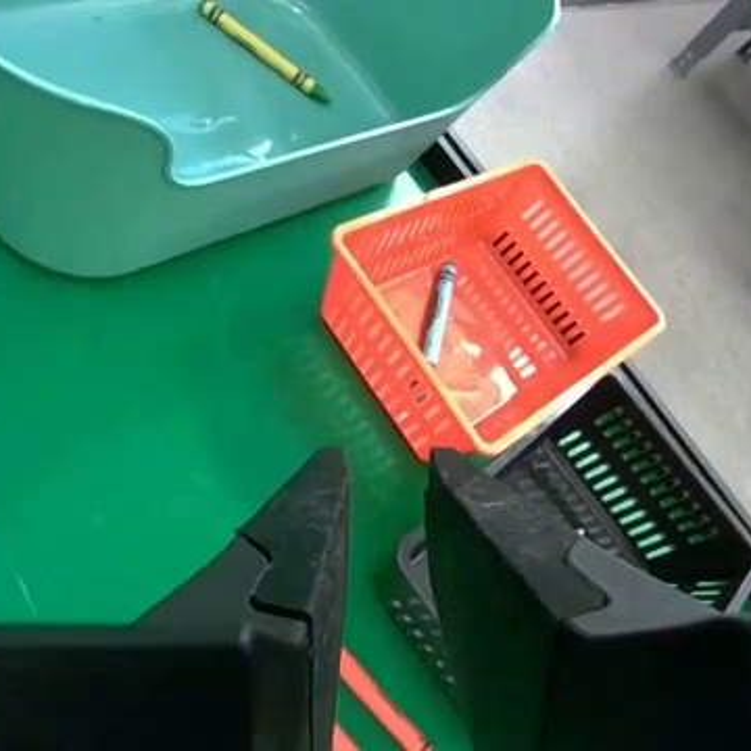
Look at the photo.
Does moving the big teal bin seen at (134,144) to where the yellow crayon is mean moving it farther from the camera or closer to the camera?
Farther

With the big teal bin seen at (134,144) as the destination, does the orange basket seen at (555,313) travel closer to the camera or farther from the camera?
Closer

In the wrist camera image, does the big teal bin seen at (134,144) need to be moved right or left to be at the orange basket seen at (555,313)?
Right

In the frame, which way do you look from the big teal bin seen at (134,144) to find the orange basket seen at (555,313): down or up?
Down

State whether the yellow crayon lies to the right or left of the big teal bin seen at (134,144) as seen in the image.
Right

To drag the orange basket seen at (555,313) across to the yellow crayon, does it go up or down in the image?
Up

